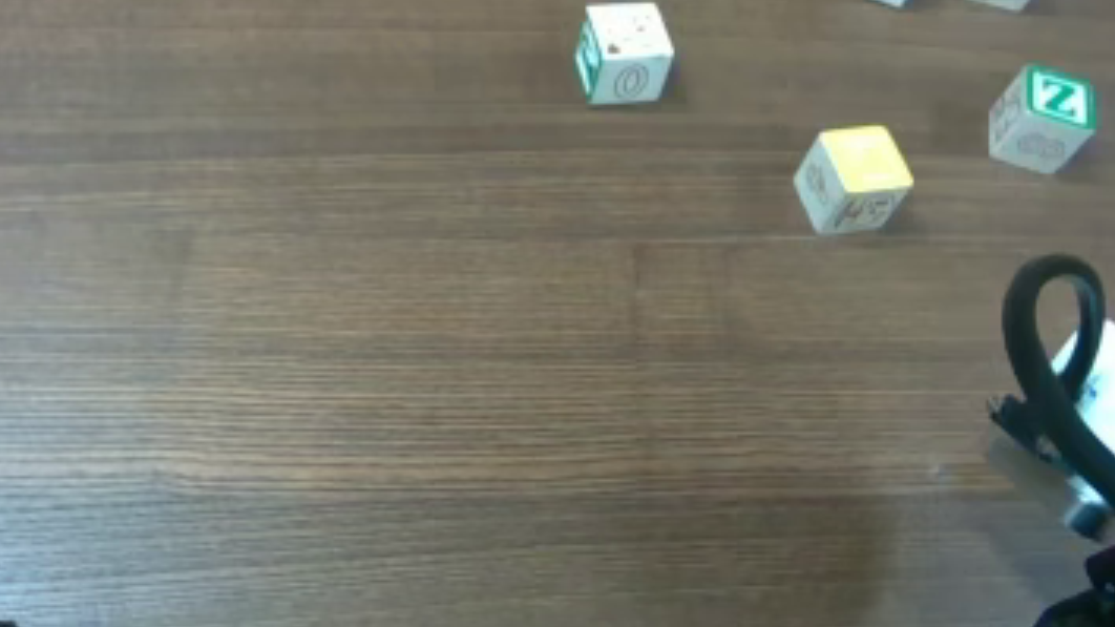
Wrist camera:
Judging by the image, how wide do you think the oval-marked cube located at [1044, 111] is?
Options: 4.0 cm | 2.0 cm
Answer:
4.0 cm
